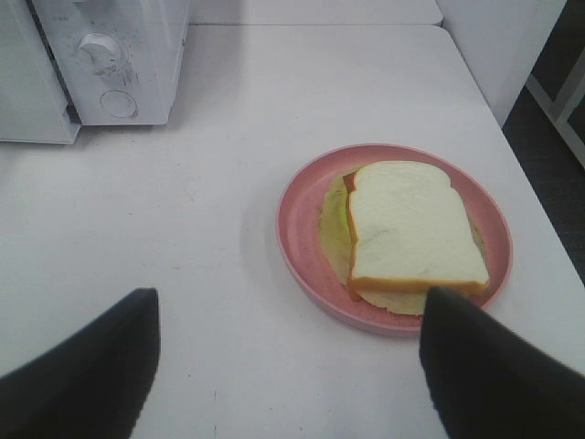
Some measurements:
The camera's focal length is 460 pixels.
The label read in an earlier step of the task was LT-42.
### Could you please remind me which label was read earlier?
LT-42

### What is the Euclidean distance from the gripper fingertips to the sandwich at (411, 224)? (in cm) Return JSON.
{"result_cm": 28.5}

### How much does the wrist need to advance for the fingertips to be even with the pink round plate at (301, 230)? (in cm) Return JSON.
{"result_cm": 29.3}

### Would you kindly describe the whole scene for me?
A pink round plate sits on a white surface, holding a square slice of pale bread with a brown crust on top of something round and yellowish green. Two dark, blurry gripper fingers show at the bottom of the view. A light grey object with round, knob-like parts stands at the upper left.

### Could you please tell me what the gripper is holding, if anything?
Nothing

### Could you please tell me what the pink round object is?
A plate

